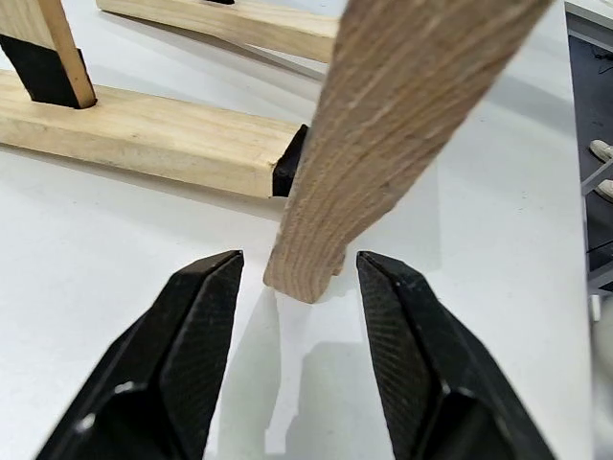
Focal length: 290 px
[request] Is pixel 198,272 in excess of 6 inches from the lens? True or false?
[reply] False
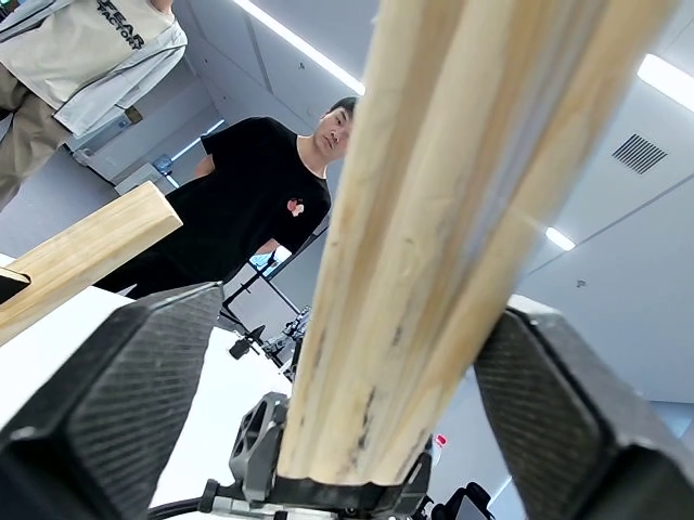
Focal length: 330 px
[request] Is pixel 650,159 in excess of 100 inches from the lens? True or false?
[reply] False
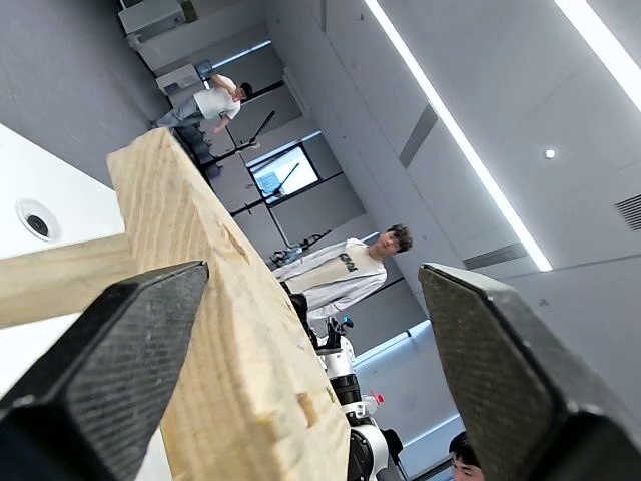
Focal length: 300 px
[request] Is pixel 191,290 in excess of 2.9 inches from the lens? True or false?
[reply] True
